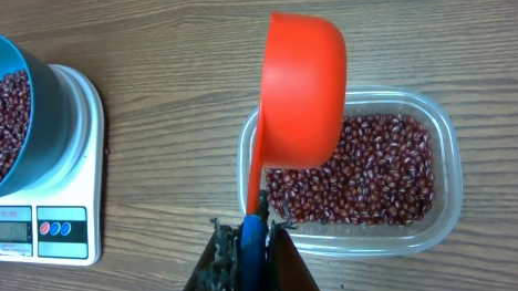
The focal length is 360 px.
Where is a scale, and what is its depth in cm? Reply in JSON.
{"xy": [42, 220], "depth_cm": 39.0}
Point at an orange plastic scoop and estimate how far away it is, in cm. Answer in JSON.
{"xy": [303, 81], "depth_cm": 11.9}
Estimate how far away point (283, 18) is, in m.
0.132
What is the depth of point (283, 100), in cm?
12.0
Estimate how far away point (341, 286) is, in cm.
31.5
